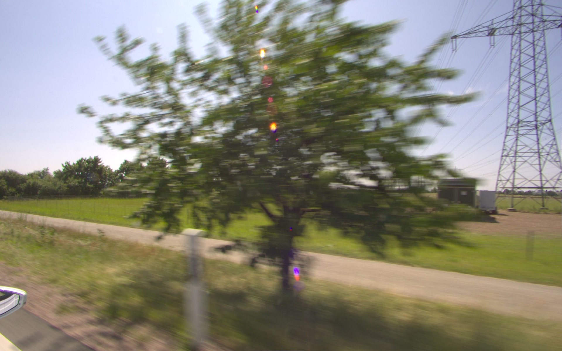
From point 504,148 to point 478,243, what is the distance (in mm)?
34105

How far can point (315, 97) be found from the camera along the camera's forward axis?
357cm

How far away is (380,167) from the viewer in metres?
4.91

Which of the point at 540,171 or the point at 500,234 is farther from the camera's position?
the point at 540,171

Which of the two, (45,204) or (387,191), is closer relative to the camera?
(387,191)

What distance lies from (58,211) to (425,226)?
33.9 meters

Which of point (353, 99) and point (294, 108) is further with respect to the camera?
point (294, 108)

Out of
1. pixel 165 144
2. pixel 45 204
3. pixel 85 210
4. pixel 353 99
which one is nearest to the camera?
pixel 353 99

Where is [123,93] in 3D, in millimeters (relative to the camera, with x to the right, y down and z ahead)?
(-2446, -1299, 4441)

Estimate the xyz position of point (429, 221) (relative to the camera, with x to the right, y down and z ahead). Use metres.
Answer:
(1.91, 0.50, 3.69)

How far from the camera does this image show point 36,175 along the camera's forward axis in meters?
47.2

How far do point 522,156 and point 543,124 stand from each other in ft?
14.6

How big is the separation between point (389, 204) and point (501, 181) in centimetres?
4386

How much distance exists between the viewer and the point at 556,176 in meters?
34.1

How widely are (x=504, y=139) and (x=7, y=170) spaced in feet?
239

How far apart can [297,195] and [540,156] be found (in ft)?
158

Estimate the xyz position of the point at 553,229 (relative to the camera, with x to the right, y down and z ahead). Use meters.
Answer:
(18.65, 3.19, 19.70)

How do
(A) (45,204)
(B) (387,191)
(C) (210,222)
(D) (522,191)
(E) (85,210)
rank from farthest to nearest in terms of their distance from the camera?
(D) (522,191) > (A) (45,204) > (E) (85,210) > (C) (210,222) > (B) (387,191)

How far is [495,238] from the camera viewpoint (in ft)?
49.8

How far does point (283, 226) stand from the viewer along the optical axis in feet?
13.0

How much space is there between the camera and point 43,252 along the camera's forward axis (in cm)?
676

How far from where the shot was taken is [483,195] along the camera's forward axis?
31.5 metres

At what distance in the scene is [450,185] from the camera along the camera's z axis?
25696mm
